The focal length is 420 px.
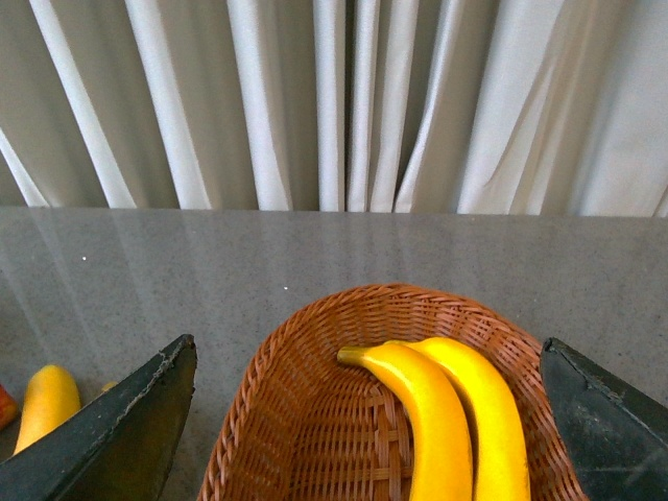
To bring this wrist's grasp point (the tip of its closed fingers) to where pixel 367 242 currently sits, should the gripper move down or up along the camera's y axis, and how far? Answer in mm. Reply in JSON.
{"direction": "up", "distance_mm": 41}

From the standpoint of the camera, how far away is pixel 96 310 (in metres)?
0.48

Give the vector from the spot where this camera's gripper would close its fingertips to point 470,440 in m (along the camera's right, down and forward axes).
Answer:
(0.084, 0.103, 0.178)

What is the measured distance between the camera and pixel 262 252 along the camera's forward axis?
1.906 feet

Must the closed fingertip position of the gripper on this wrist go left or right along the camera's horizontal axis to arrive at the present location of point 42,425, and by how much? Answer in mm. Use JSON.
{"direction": "left", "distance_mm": 227}

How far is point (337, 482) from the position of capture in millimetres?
296

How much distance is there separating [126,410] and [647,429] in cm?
8.9

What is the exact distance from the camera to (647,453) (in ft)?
0.23

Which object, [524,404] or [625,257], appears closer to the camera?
[524,404]

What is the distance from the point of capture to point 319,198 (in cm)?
68.5

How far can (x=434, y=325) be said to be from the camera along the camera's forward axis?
1.269 ft

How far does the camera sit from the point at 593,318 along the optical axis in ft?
1.49

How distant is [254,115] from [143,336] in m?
0.34

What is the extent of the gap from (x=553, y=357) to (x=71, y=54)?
2.303 feet

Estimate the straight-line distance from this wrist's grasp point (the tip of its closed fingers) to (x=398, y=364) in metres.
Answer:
0.24

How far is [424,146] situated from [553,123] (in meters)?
0.18

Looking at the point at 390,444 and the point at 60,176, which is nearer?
the point at 390,444

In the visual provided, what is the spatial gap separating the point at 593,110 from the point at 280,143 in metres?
0.45

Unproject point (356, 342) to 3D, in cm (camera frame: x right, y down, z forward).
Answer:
(2.1, 8.3, 39.4)

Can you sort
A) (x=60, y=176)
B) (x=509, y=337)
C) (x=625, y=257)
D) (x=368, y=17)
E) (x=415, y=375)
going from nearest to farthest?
1. (x=415, y=375)
2. (x=509, y=337)
3. (x=368, y=17)
4. (x=625, y=257)
5. (x=60, y=176)

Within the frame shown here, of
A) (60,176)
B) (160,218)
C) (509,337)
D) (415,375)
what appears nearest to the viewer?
(415,375)

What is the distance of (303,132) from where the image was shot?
641mm

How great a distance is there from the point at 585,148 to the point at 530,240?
0.518 feet

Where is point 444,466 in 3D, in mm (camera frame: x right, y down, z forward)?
(68, 130, 256)

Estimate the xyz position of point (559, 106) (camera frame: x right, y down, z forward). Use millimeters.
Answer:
(300, -198, 548)

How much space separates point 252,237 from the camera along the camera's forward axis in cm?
61.7

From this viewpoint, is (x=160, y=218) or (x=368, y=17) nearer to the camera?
(x=368, y=17)
